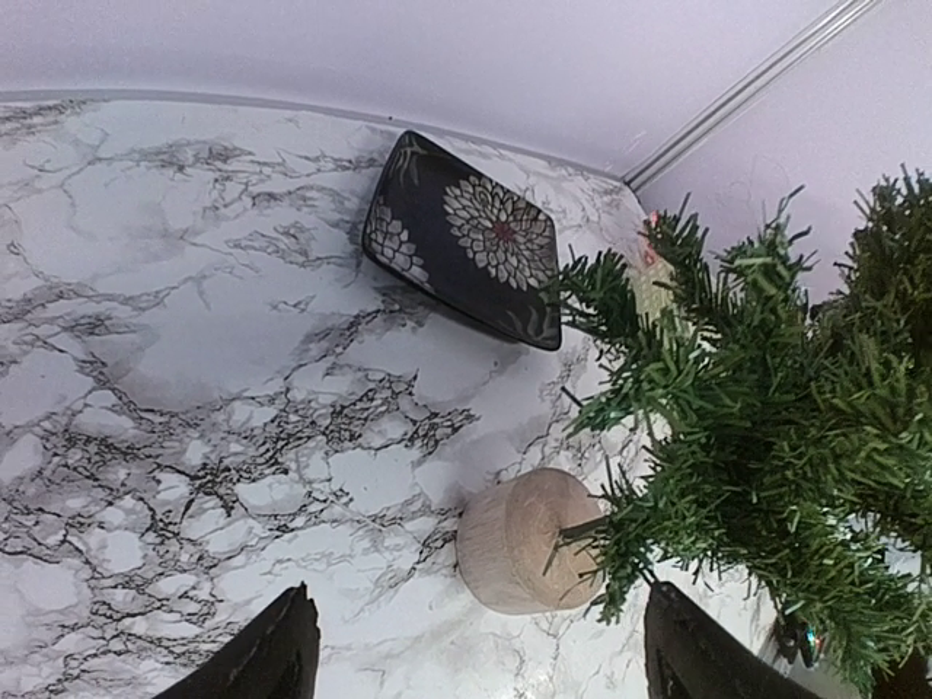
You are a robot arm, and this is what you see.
What is the distance that the fingertips are from the black flower-patterned plate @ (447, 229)?
=> around 381 millimetres
